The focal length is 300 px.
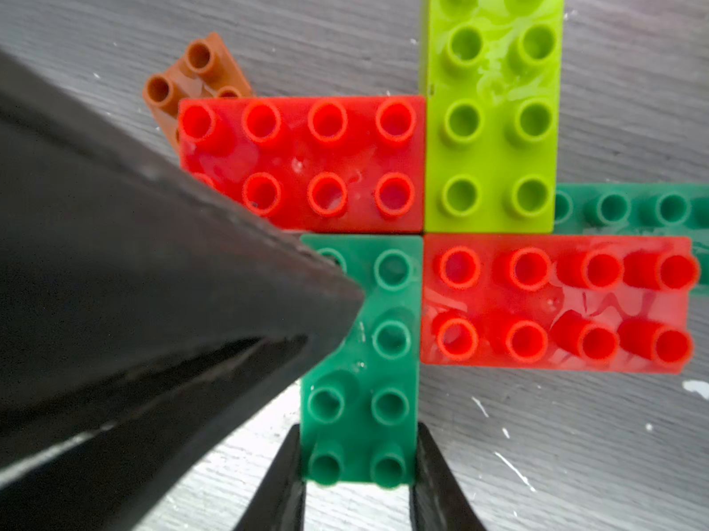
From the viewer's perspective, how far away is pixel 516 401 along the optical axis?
110 millimetres

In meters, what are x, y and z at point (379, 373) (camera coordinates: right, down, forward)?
(0.006, 0.025, 0.074)

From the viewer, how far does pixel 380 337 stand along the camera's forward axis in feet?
0.24

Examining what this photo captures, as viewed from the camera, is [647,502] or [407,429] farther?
[647,502]

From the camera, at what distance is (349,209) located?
0.07 meters

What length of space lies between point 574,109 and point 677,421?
11.1cm

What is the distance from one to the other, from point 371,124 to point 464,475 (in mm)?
121

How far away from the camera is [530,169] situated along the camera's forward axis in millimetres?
68

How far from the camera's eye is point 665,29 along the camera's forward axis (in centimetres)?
9.9

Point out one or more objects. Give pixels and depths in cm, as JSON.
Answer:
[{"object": "dark green brick", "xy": [360, 367], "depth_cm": 7.4}]

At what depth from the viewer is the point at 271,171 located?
7.3 centimetres

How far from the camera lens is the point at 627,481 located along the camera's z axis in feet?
0.35

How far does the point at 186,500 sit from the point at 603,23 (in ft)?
0.76

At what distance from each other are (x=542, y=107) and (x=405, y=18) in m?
0.07

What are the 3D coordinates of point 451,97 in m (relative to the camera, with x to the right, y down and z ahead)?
(0.023, -0.036, 0.069)

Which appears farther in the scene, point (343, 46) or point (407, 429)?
point (343, 46)

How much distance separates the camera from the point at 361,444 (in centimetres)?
7.6

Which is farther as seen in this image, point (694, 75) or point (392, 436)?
point (694, 75)
